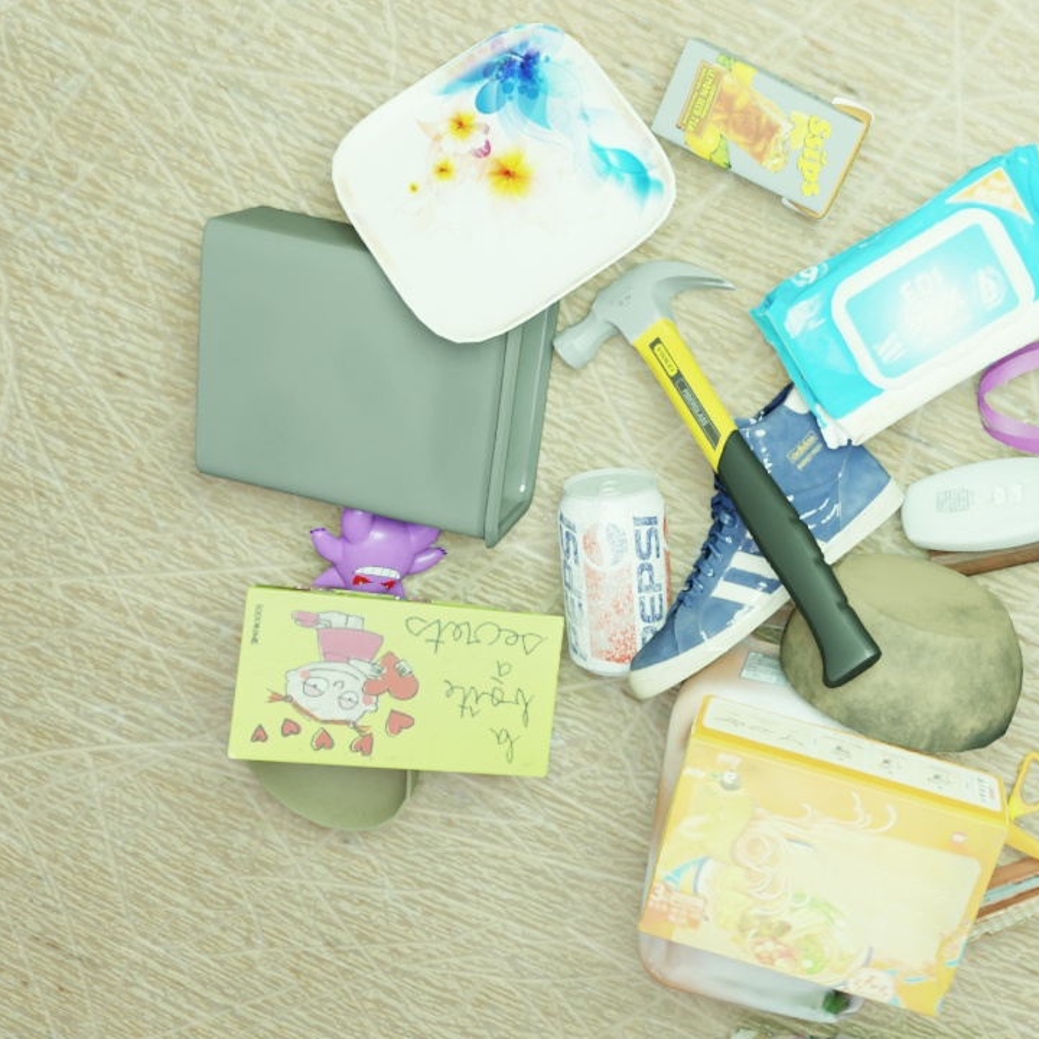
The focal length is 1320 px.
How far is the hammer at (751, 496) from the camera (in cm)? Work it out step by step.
Edges: (595, 296), (881, 652)
True size across the view ~ 29.2 cm
Size in pixels = sqrt((881 - 595)**2 + (652 - 296)**2) = 457 px
Depth = focal length * true size / size in pixels = 1320 * 29.2 / 457 = 84.3 cm
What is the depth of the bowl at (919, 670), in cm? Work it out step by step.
Edges: (780, 656), (1022, 656)
True size across the view ~ 16.1 cm
Size in pixels = 1022 - 780 = 242 px
Depth = focal length * true size / size in pixels = 1320 * 16.1 / 242 = 87.8 cm
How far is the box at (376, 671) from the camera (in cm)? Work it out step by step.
Edges: (236, 671), (556, 692)
True size across the view ~ 23.0 cm
Size in pixels = sqrt((556 - 236)**2 + (692 - 671)**2) = 321 px
Depth = focal length * true size / size in pixels = 1320 * 23.0 / 321 = 94.6 cm
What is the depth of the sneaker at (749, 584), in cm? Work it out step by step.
Edges: (627, 681), (885, 468)
True size across the view ~ 22.8 cm
Size in pixels = sqrt((885 - 627)**2 + (681 - 468)**2) = 335 px
Depth = focal length * true size / size in pixels = 1320 * 22.8 / 335 = 89.8 cm
